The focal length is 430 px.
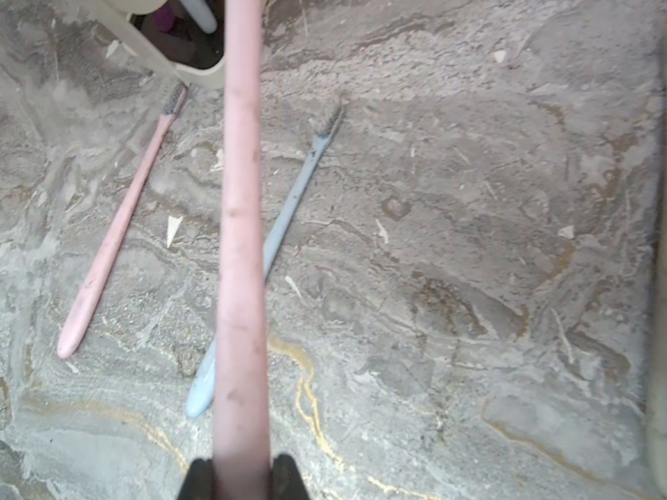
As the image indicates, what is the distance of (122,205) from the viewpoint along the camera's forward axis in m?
0.262

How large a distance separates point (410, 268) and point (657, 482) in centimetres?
12.7

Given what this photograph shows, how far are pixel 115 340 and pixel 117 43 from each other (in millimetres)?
194

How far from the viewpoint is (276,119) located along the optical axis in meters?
0.255

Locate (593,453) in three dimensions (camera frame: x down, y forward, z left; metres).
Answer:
(0.083, 0.220, -0.110)

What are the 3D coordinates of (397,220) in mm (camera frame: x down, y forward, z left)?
(-15, 240, -31)

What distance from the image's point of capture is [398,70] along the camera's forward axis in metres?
0.246

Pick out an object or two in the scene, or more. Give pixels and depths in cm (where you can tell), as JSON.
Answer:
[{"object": "loose pink brush", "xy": [120, 233], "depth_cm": 26.2}, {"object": "toothbrush", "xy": [240, 192]}, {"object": "pale blue brush", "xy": [296, 200], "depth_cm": 24.6}]

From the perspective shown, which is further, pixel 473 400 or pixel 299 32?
pixel 299 32

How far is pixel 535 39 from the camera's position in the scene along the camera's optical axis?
23.7cm

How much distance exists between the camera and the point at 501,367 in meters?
0.228

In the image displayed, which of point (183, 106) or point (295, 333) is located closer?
point (295, 333)

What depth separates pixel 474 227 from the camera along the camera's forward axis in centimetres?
23.4

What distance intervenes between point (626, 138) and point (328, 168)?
137 mm

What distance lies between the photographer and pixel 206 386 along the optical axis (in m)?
0.239

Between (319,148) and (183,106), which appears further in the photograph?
(183,106)

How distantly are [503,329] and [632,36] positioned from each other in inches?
5.54

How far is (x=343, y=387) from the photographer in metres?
0.237
